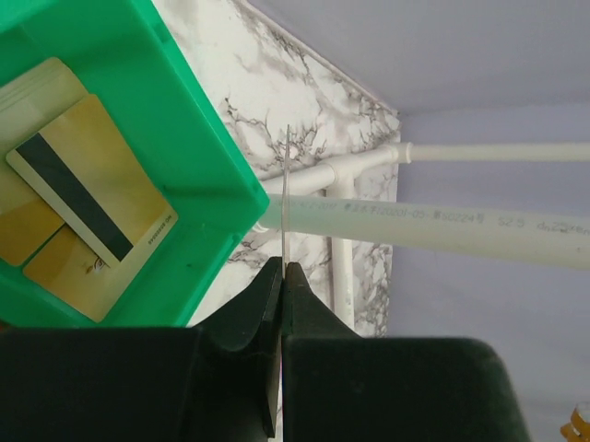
1. What's the camera's distance to the surface at x=468, y=145 (cm)? Roughly is fine.
52
2. What is the Euclidean distance between the surface at x=468, y=145 and the surface at x=274, y=152 (cm)? Roughly is fine.
32
3. Find the distance between the surface at x=287, y=15 and the camera. Give it in cm. Roughly is fine.
34
4. Tell me the distance from the viewpoint to the surface at x=61, y=44. Give it in cm. Roughly is fine.
17
5. How much distance separates the camera from the surface at x=256, y=392 (cm)? Roughly is fine.
6
6. How far is the surface at x=162, y=233 from me, looking through this camera (cm)? Roughly is fine.
24
7. Need to know if the surface at x=274, y=152 is further from the camera than the surface at x=480, y=109. Return a boolean.
false
8. I'm wondering how far the surface at x=162, y=233 is from the surface at x=256, y=392. Give it in cm. Roughly is fine.
20
